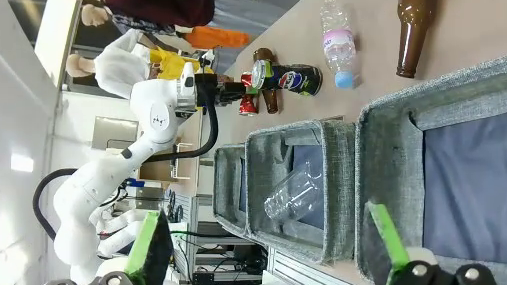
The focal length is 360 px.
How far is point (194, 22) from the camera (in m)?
2.05
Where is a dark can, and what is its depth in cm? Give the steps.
Location: (299, 79)
Endpoints: (252, 73), (321, 81)
Size in the image = sqrt((321 - 252)**2 + (81 - 73)**2) = 69 px
True size ~ 13.9 cm
Distance = focal length * true size / size in the image = 360 * 13.9 / 69 = 72.5 cm
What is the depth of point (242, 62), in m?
1.21
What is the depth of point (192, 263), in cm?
221.0
